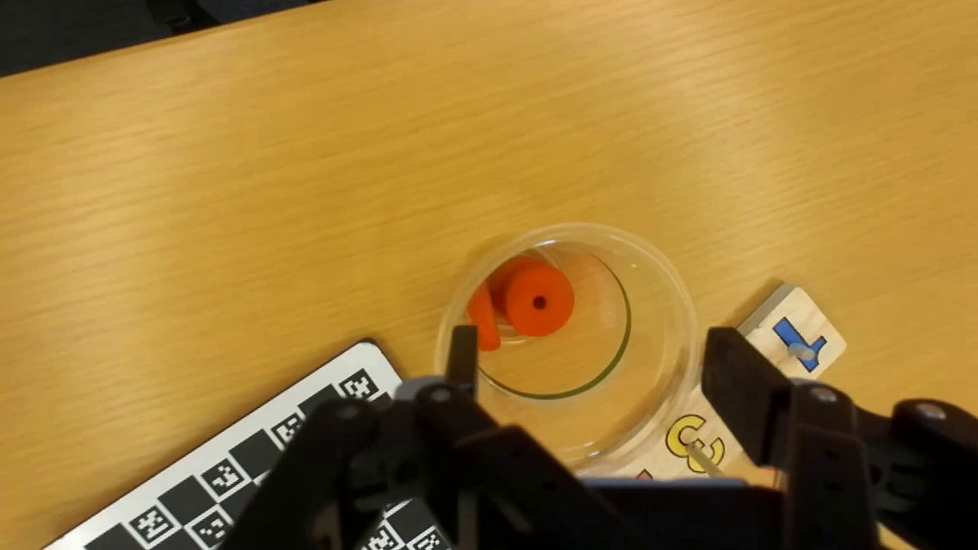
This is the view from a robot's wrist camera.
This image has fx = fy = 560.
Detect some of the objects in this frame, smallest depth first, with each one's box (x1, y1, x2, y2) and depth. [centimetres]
- orange plastic piece: [489, 257, 574, 337]; 27.1 cm
- black white calibration board: [47, 341, 449, 550]; 27.9 cm

